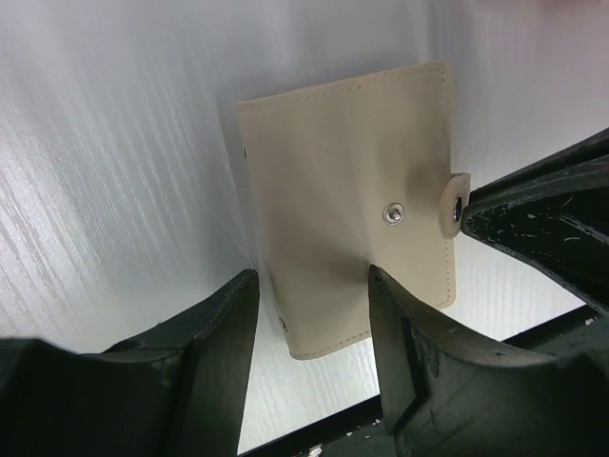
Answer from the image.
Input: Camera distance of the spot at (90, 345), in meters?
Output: I'd say 0.139 meters.
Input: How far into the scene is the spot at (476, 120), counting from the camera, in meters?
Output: It's 0.162 meters away.
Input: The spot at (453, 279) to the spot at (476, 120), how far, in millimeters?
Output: Around 71 millimeters, point to point.
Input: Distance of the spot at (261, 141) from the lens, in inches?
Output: The camera is 4.8 inches from the spot at (261, 141).
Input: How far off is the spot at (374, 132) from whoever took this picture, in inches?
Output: Its depth is about 5.1 inches.
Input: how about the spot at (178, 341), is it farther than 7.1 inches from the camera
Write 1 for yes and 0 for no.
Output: 0
